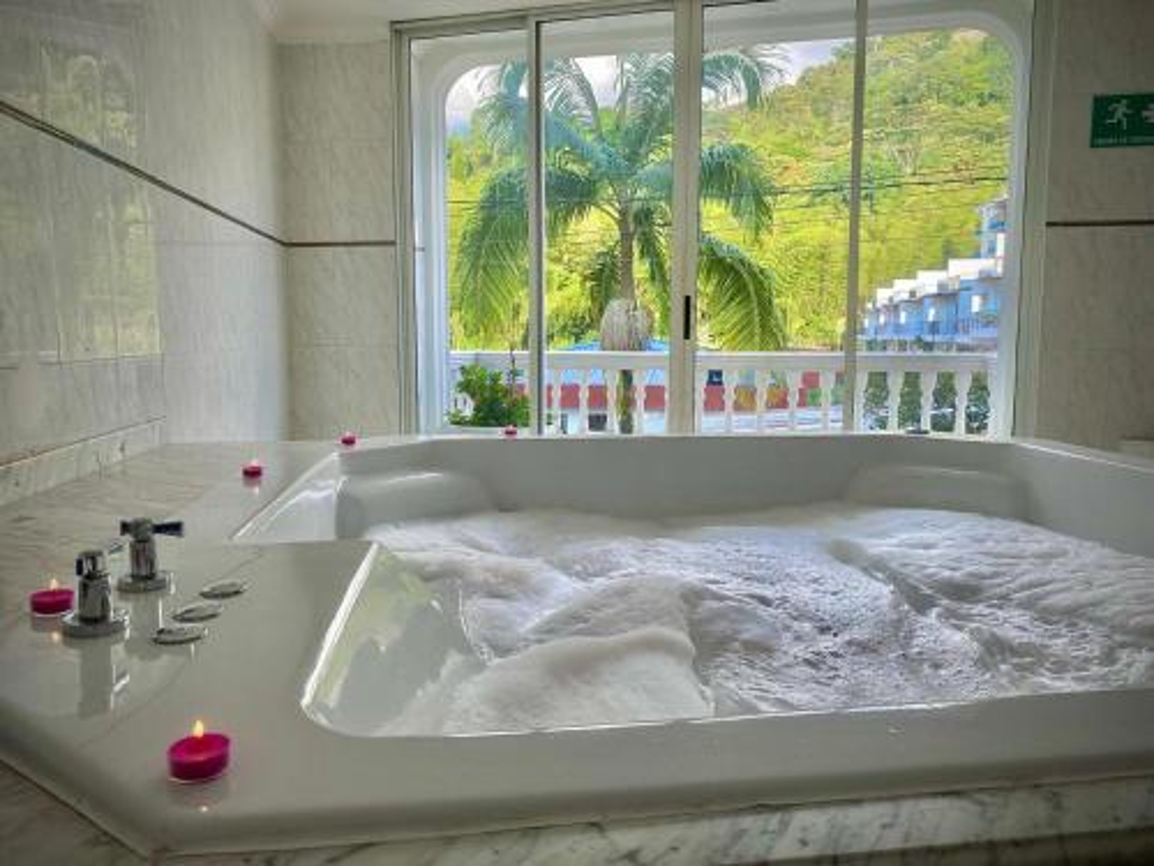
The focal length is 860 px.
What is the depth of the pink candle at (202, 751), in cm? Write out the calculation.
Edge pixels: (166, 752), (231, 752)
Real size ≈ 4.2 cm
Size in pixels = 231 - 166 = 65 px
Distance from the camera = focal length · real size / size in pixels = 860 · 4.2 / 65 = 55.6 cm
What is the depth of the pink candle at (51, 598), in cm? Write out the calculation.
Edge pixels: (29, 598), (74, 598)
Real size ≈ 4.4 cm
Size in pixels = 74 - 29 = 45 px
Distance from the camera = focal length · real size / size in pixels = 860 · 4.4 / 45 = 84.1 cm
